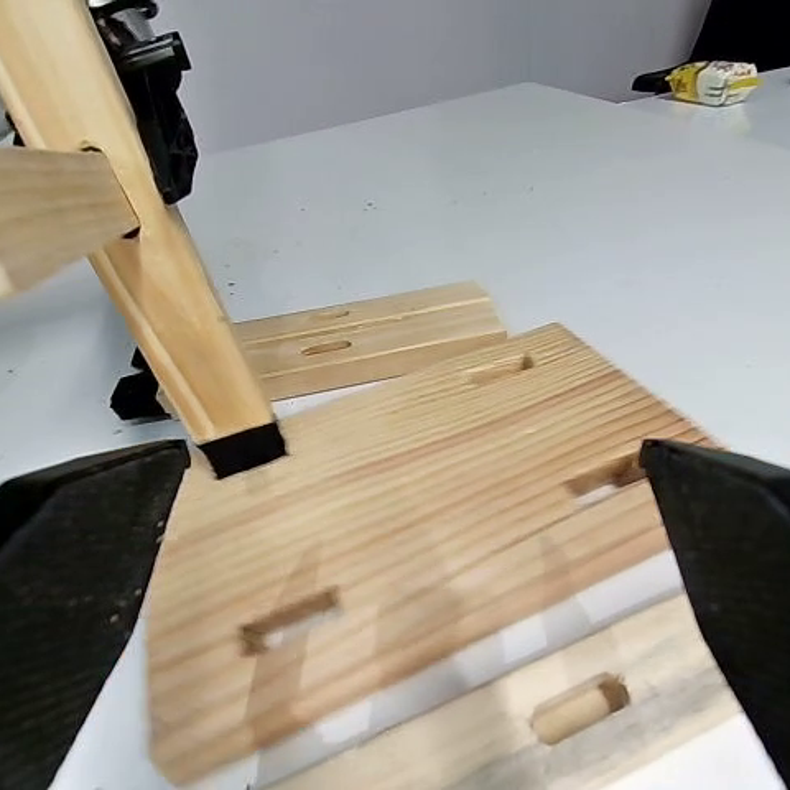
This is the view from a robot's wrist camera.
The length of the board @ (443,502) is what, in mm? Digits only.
227
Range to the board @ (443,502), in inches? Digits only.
7.9
